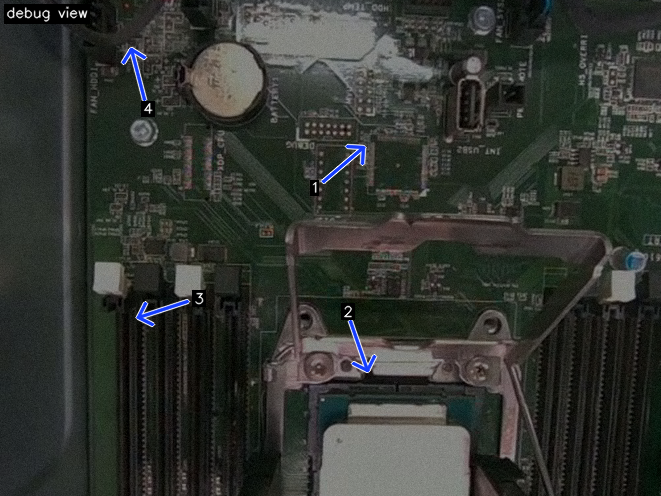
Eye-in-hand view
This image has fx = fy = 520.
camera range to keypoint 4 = 0.151 m
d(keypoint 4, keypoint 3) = 0.076 m
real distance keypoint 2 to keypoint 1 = 0.065 m
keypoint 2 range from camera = 0.151 m
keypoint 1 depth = 0.153 m
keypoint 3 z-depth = 0.150 m
